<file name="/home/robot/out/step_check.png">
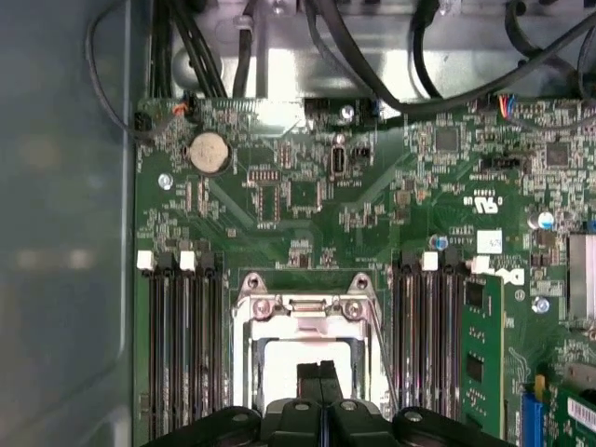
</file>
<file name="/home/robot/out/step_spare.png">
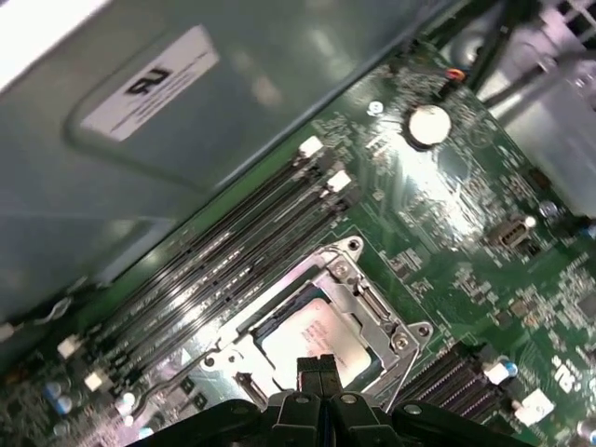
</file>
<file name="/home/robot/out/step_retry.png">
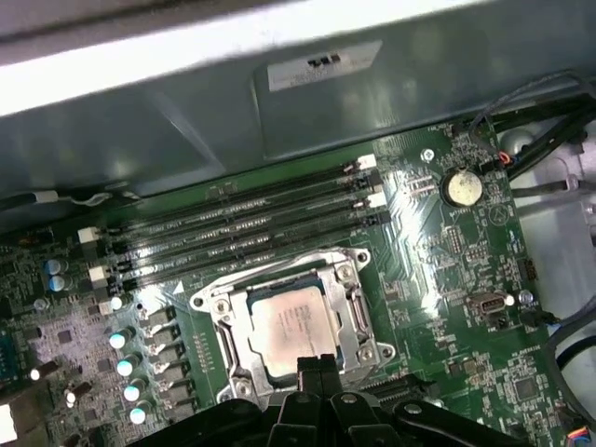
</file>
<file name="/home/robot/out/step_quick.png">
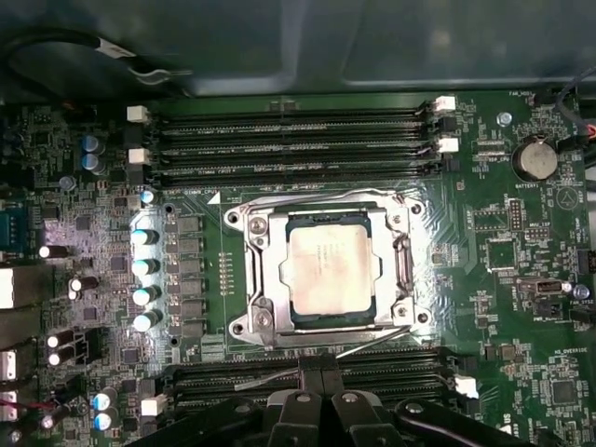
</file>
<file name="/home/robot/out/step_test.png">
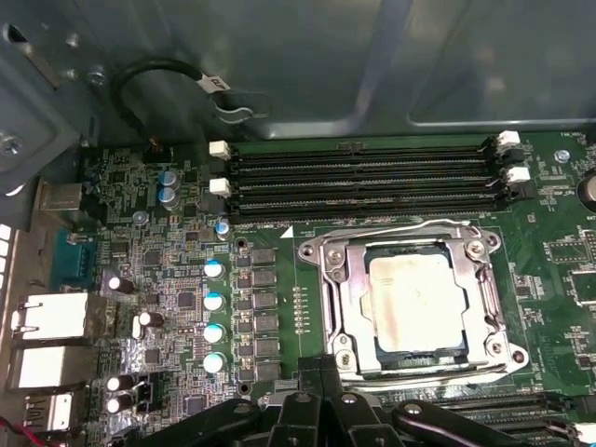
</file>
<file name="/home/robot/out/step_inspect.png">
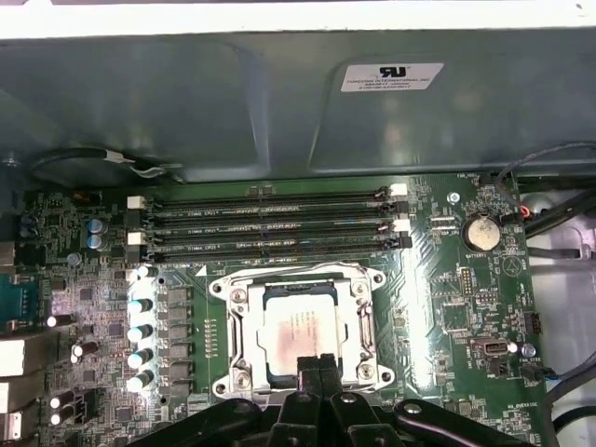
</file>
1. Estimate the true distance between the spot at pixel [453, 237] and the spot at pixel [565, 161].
approximately 3.4 in
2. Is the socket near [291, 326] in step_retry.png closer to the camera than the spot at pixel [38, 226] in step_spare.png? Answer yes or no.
no
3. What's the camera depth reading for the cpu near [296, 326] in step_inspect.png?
approximately 8.1 in
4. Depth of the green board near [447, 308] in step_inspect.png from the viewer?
approximately 8.6 in
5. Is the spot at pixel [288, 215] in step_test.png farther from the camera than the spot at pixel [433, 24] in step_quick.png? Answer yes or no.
yes
